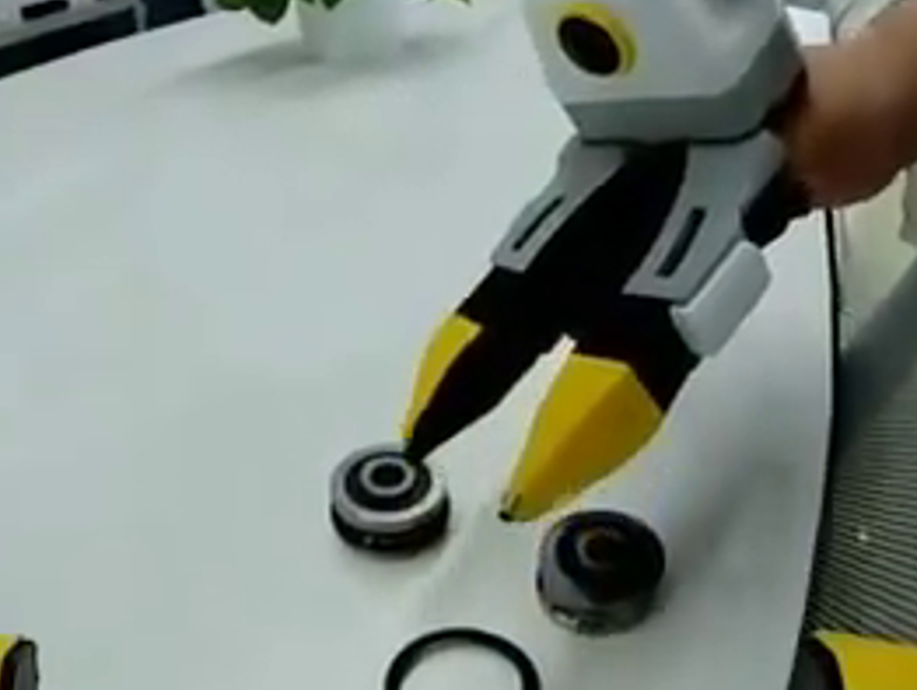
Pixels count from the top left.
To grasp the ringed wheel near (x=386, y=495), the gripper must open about 4.0cm.
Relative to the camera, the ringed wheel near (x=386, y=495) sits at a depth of 24.8cm.
